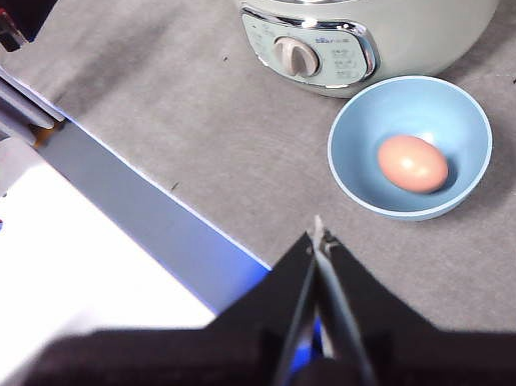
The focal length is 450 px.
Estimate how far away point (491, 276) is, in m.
0.328
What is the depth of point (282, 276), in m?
0.099
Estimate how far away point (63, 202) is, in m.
0.464
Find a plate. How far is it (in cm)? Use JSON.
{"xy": [367, 126], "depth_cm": 38.1}
